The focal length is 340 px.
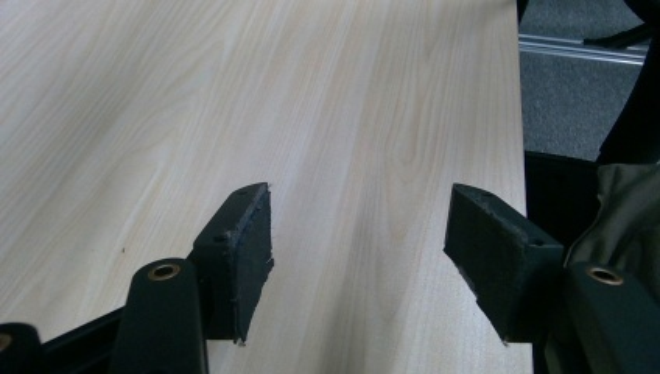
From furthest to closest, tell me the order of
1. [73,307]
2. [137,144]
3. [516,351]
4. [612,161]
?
[612,161]
[137,144]
[73,307]
[516,351]

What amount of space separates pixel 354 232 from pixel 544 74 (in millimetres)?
1275

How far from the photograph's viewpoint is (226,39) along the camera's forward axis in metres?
0.285

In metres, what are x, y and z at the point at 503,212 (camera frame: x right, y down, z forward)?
(0.042, 0.006, 0.081)

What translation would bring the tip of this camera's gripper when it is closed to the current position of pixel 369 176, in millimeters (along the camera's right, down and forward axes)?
(15, -14, 97)

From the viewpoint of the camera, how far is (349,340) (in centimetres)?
16.6

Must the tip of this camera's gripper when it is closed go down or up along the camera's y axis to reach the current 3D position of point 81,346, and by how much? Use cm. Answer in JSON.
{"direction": "down", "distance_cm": 2.2}

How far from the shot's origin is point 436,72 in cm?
25.3

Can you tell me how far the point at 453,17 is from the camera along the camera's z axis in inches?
11.12

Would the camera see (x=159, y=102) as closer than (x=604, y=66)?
Yes

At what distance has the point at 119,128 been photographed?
24.2 centimetres

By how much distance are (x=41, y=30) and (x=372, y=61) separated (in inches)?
11.99

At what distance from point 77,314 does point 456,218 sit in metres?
0.200

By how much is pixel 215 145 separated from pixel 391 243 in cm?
13.4

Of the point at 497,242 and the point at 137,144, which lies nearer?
the point at 497,242

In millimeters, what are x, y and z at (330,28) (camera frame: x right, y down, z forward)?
(0, -134, 285)

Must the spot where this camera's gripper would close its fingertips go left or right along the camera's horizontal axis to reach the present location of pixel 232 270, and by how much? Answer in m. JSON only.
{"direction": "left", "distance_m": 0.030}

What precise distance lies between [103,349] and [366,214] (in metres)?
0.151

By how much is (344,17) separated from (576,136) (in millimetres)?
1038

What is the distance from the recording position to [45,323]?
0.584 feet

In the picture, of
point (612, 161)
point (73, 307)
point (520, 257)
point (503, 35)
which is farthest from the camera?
point (612, 161)

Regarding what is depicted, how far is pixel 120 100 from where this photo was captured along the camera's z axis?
0.840 feet

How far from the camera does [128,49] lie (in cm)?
28.6

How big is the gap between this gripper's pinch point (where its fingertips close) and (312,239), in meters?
0.085

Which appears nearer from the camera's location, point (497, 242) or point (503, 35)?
point (497, 242)

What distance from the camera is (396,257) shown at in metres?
0.185

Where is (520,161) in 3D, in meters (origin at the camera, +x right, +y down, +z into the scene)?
(0.120, -0.016, 0.211)
